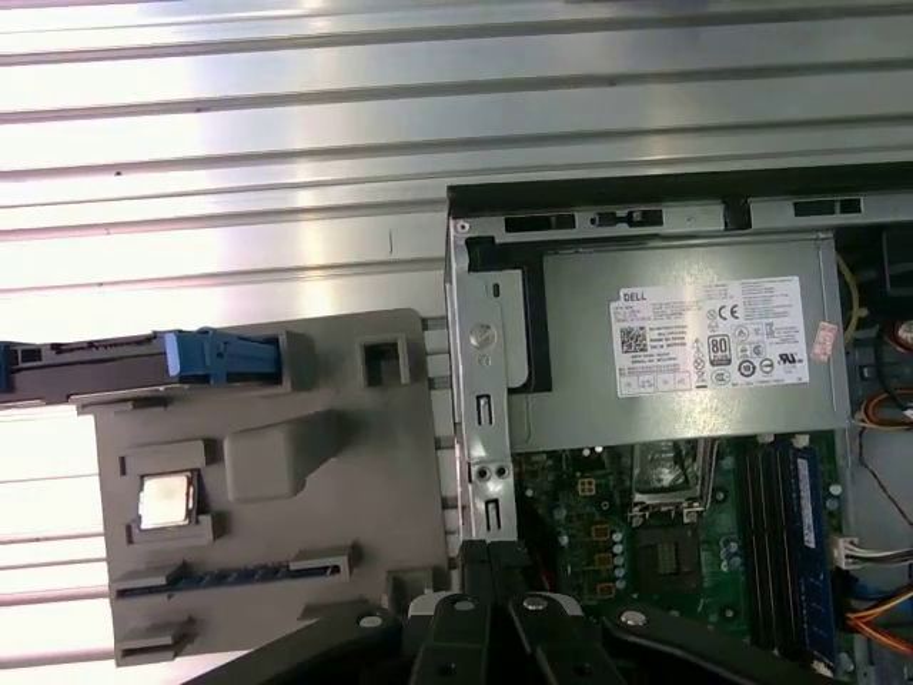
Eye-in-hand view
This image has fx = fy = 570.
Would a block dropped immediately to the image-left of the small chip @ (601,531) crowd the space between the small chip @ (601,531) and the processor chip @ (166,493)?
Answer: Yes.
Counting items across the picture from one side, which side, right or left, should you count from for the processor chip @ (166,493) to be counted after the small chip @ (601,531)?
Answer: Right.
